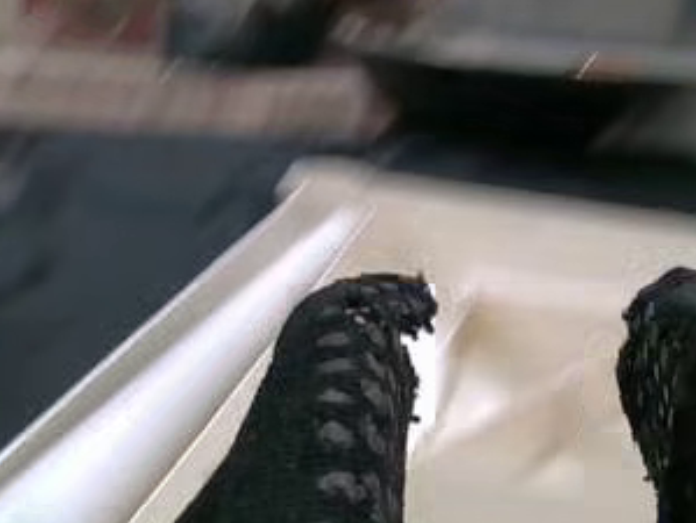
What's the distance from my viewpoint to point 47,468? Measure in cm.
It's roughly 26.6 cm from the lens.
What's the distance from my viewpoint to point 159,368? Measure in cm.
It's roughly 33.3 cm from the lens.
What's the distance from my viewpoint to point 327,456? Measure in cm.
It's roughly 6.8 cm from the lens.
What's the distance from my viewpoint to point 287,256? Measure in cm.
It's roughly 47.1 cm from the lens.
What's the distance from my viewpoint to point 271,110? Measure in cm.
It's roughly 110.5 cm from the lens.
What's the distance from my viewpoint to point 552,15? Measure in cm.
It's roughly 81.7 cm from the lens.
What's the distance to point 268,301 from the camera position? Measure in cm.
It's roughly 41.1 cm from the lens.
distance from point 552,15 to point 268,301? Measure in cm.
Close to 51.4 cm.
